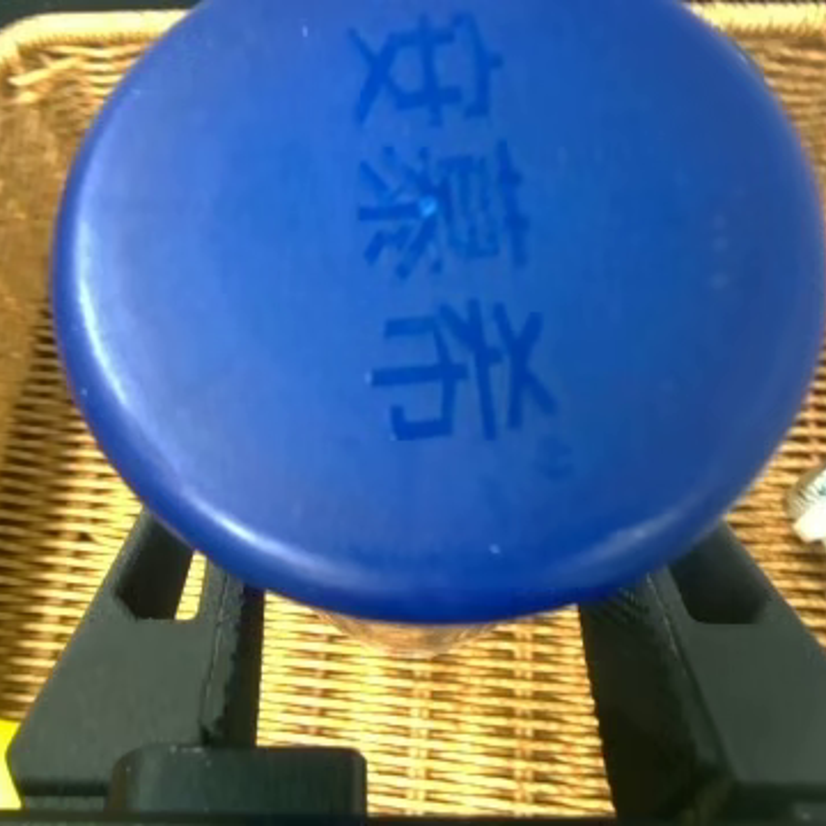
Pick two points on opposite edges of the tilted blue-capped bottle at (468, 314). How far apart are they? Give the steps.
Physical size ≈ 6.2 cm
Edge pixels: (53, 314), (824, 314)
Size in the image = 824 - 53 = 771 px
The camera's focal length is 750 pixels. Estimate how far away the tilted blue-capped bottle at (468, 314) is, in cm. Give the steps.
Depth = focal length * physical size / size in the image = 750 * 6.2 / 771 = 6.0 cm
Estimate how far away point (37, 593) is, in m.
0.238
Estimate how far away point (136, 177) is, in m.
0.062
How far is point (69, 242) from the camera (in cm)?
6.2
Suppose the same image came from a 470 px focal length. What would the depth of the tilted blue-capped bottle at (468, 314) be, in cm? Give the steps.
Depth = focal length * physical size / size in the image = 470 * 6.2 / 771 = 3.8 cm
